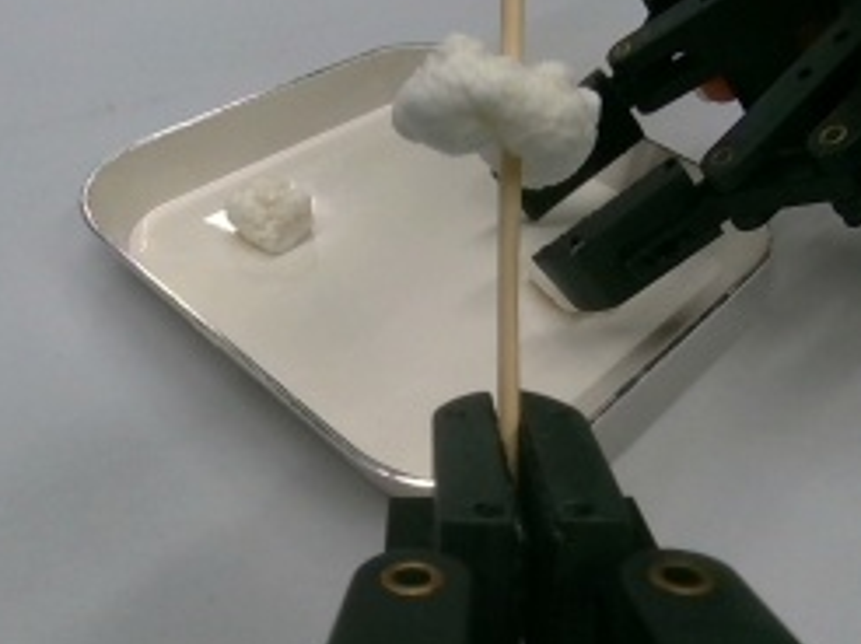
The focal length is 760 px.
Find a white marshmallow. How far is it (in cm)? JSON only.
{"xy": [271, 215], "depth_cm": 20.7}
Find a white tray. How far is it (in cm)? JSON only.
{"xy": [355, 316], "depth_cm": 20.0}
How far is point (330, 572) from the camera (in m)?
0.154
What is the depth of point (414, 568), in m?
0.072
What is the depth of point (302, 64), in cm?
29.1
